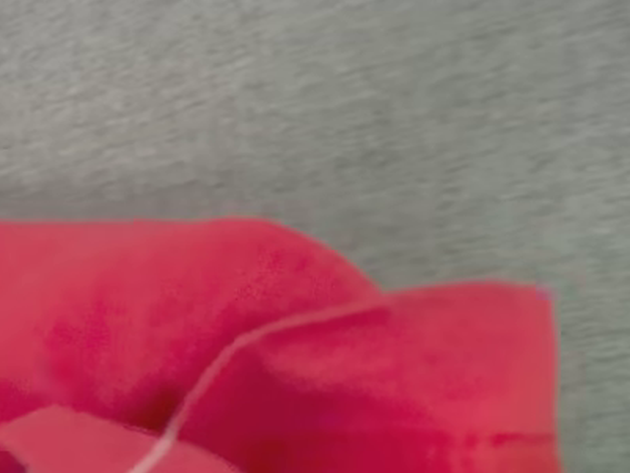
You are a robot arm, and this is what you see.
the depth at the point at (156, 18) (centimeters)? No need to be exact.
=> 17 centimeters
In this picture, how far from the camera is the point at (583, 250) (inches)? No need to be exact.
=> 6 inches
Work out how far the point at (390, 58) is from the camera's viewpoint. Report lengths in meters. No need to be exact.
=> 0.15 meters
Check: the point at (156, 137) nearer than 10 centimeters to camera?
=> no
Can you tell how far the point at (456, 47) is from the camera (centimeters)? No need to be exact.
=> 15 centimeters
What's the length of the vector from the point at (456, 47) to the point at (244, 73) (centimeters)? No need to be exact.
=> 4 centimeters
